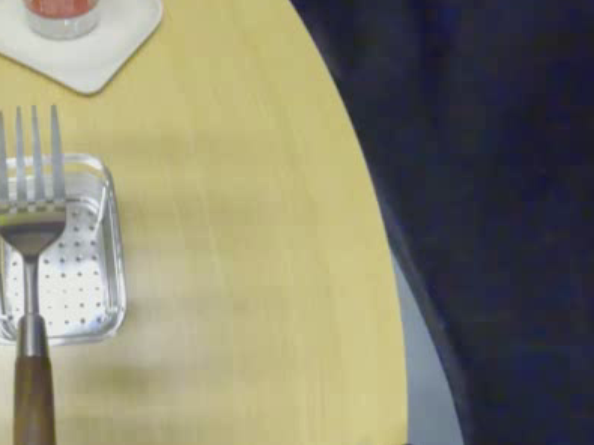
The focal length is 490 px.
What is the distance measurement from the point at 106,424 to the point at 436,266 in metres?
0.824

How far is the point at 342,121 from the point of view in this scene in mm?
416

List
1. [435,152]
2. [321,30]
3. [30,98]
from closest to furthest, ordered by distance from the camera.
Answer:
[30,98]
[435,152]
[321,30]

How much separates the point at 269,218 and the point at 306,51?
193 mm

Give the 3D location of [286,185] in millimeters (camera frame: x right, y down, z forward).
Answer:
(-7, -31, 371)

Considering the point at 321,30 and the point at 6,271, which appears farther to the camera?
the point at 321,30

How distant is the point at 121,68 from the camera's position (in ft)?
1.142

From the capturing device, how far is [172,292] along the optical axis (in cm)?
31.1

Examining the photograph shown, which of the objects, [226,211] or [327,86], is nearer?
[226,211]

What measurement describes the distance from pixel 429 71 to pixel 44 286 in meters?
0.763

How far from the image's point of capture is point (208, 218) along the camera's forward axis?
13.25 inches

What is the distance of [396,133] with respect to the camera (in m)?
0.940

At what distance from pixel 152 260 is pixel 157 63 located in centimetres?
18.4

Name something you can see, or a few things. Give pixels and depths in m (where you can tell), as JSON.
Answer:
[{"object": "wooden table", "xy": [251, 316], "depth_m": 0.329}, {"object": "wire cutlery holder", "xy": [106, 263]}, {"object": "fork", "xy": [32, 241], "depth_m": 0.151}, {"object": "white coaster", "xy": [115, 54], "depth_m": 0.343}]

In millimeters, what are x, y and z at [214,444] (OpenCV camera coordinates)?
(-45, 170, 295)

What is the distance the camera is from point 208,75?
376mm

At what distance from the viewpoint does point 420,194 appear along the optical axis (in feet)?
3.128

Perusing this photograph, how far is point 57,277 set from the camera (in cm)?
28.0
